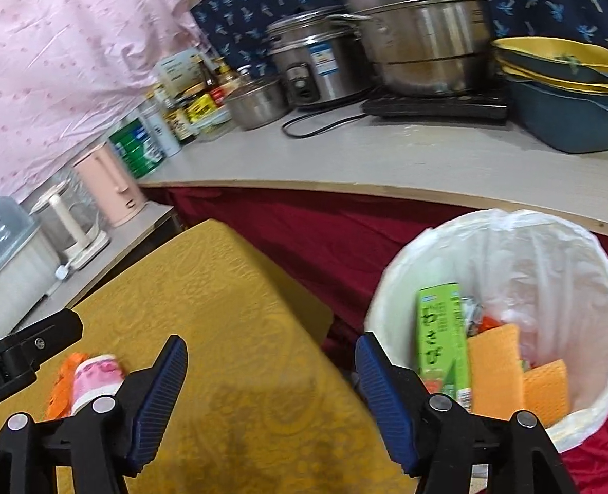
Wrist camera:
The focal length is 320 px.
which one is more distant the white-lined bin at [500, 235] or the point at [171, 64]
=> point at [171, 64]
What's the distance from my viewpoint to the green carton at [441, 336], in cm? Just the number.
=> 30.0
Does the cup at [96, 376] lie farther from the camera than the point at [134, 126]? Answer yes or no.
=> No
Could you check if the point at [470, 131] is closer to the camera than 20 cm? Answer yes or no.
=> No
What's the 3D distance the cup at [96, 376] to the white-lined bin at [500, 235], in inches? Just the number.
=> 18.5
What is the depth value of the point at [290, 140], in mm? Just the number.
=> 657
